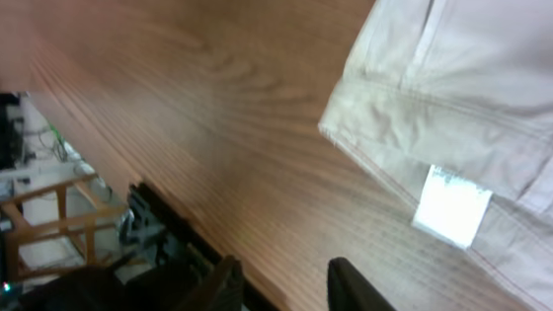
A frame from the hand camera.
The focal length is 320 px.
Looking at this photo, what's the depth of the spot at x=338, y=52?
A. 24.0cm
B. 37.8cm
A
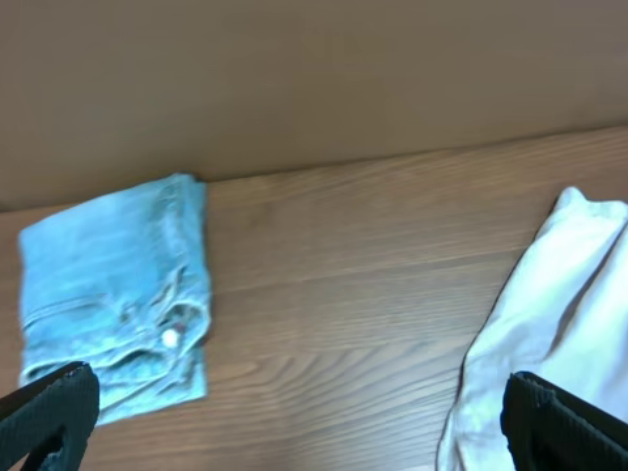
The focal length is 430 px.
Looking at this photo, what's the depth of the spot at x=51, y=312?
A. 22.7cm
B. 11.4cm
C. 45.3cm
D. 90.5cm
C
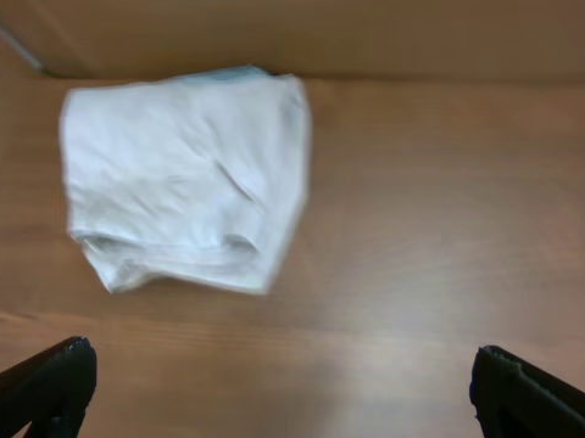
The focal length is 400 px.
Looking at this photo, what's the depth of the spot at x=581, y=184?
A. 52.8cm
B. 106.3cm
A
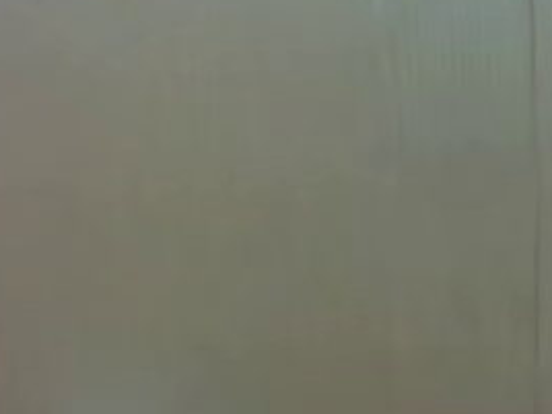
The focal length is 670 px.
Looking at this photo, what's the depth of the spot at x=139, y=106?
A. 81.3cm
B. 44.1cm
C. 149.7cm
A
